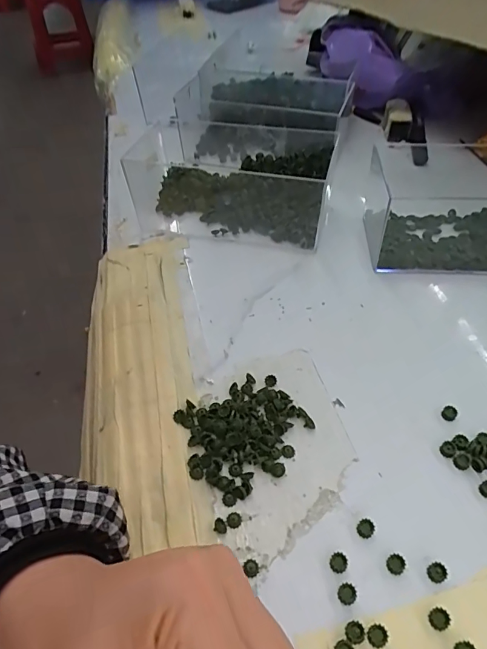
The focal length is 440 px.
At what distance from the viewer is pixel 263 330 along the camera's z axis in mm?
332

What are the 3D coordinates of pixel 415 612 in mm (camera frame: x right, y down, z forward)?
(82, 137, 210)

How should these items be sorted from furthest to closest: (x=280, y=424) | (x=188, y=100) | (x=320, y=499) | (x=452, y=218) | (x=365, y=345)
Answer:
1. (x=188, y=100)
2. (x=452, y=218)
3. (x=365, y=345)
4. (x=280, y=424)
5. (x=320, y=499)

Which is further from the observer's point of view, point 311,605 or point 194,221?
point 194,221

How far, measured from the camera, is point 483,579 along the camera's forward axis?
8.59 inches

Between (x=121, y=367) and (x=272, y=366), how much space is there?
10.5 centimetres

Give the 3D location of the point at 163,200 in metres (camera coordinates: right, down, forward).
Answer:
(-0.078, -0.122, 0.431)

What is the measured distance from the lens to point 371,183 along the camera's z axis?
428 mm

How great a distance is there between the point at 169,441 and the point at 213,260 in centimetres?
17.7

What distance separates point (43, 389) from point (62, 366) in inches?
3.61

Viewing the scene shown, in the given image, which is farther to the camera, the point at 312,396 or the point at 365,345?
the point at 365,345

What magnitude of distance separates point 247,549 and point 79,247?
115.2cm

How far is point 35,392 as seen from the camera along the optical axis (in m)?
1.251

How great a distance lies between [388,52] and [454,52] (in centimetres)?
7.3

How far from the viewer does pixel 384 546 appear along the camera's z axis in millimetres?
230

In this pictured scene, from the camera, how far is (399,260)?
0.367 m

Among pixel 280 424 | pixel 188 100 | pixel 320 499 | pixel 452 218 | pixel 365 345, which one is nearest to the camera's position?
pixel 320 499

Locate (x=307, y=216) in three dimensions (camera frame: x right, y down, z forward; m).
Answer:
(0.057, -0.097, 0.395)

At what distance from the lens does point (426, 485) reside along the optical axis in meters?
0.252

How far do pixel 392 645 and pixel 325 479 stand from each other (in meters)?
0.081

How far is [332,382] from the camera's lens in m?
0.300

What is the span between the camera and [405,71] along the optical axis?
533 mm
